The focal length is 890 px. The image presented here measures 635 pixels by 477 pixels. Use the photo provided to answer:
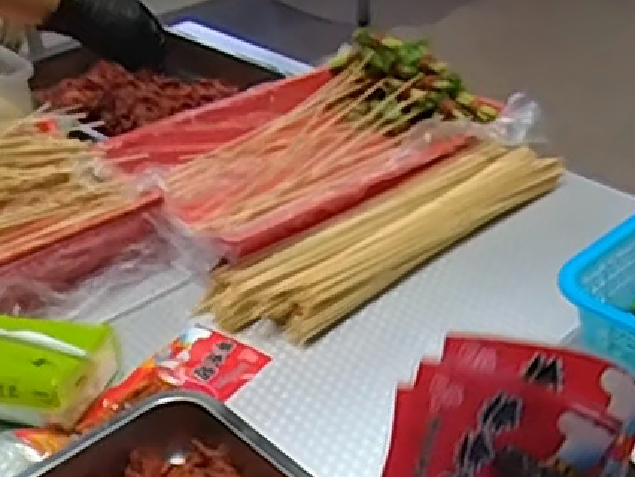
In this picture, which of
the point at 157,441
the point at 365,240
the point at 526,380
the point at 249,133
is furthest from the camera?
the point at 249,133

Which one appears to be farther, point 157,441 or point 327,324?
point 327,324

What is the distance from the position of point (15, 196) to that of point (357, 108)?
16.04 inches

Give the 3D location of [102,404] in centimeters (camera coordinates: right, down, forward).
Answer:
(-16.9, 13.1, 68.8)

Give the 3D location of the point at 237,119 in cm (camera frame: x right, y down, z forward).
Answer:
(-9.1, -13.4, 102.1)

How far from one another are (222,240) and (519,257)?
301 mm

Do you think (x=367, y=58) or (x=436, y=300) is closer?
(x=436, y=300)

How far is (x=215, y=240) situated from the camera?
78.1cm

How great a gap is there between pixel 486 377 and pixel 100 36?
2.536 ft

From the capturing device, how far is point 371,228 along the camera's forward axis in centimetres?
82.5

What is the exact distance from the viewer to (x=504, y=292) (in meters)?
0.85

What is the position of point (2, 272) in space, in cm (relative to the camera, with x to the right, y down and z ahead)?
(-26.8, 2.8, 74.8)

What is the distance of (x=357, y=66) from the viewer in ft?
3.46

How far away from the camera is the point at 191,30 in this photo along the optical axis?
1.38 m

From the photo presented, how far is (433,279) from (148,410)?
12.49 inches

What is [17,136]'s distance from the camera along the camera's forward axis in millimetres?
925

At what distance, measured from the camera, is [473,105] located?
97.3cm

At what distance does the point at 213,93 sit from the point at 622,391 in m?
0.91

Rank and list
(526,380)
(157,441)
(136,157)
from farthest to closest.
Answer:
(136,157), (157,441), (526,380)

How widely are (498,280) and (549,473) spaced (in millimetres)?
505

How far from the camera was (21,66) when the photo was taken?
1.03 m

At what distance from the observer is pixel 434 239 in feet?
2.75

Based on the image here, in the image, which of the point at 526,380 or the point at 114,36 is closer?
the point at 526,380
